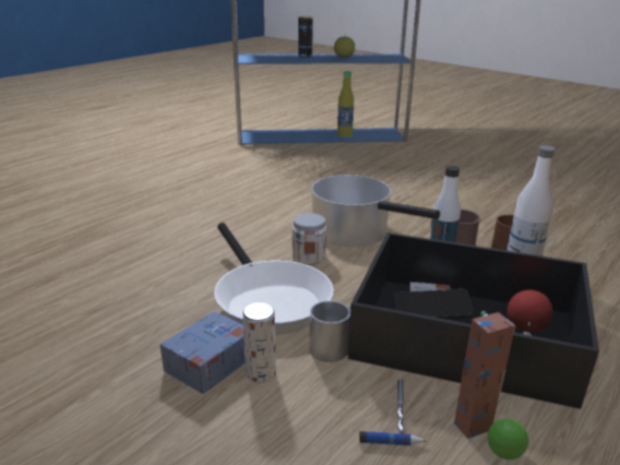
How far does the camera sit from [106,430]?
907 mm

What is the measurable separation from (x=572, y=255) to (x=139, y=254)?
104.8 centimetres

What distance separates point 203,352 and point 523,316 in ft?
1.953

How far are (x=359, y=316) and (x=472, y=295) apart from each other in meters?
0.355

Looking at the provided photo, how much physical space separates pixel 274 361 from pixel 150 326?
0.295m

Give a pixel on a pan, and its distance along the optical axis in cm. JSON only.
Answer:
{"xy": [271, 288], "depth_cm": 128.0}

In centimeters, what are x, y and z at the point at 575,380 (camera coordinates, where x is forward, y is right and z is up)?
(93.9, 42.8, -23.8)

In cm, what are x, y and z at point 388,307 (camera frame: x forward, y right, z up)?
(122.2, 16.2, -15.5)

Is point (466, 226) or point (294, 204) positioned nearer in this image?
point (466, 226)

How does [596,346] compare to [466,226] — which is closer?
[596,346]

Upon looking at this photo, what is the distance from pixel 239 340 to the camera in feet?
3.355

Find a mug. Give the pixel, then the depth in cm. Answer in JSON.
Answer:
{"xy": [329, 334], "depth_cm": 103.5}

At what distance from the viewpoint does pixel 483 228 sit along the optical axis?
5.157ft

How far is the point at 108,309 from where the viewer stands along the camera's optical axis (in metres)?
1.209

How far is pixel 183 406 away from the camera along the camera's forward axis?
956 mm

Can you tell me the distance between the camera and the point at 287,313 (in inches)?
47.02

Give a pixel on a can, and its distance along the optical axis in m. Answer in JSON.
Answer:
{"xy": [260, 342], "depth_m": 0.967}

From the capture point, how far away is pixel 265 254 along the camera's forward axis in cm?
142.7

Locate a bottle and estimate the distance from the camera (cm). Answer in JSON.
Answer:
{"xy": [534, 209], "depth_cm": 124.2}

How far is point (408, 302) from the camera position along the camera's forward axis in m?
1.179
